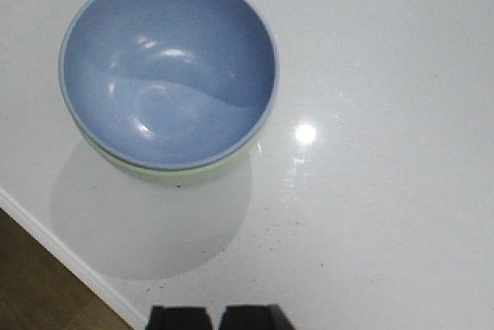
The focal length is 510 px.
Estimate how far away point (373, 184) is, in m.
0.363
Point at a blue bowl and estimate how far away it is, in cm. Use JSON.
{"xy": [166, 66], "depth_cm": 37.8}
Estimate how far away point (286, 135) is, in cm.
38.1
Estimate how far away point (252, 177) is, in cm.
36.7
